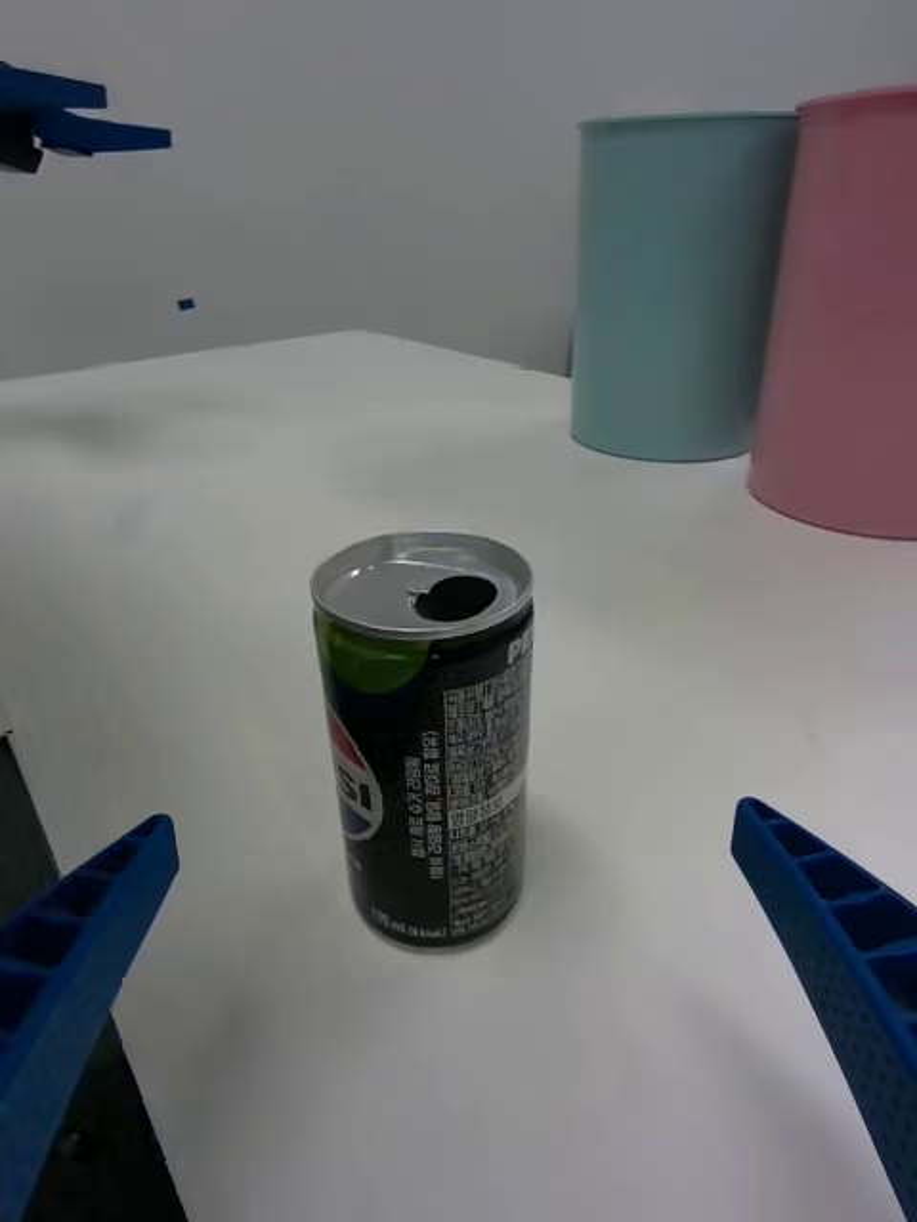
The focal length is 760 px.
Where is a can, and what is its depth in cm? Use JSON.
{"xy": [425, 741], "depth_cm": 16.8}
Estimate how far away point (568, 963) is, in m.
0.201
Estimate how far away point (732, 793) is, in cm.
25.6
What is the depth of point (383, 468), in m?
0.560
